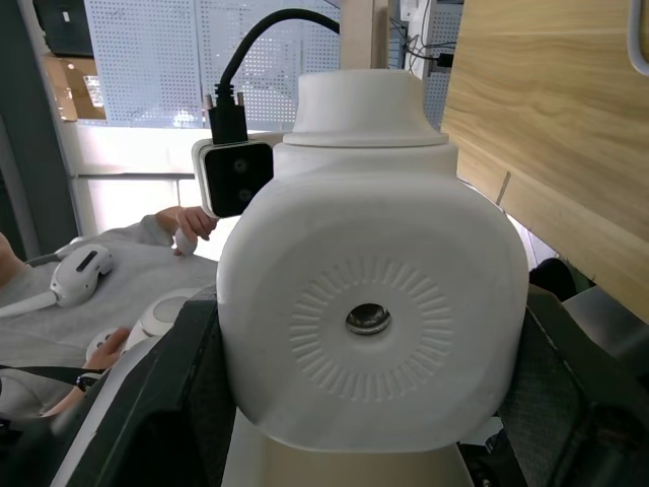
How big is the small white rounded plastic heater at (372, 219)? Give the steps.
True size: about 7.6 cm
Edge pixels: (372, 70), (372, 450)
Size in pixels = 450 - 70 = 380 px
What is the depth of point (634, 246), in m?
0.32
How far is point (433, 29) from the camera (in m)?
0.88
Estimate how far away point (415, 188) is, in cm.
6.8
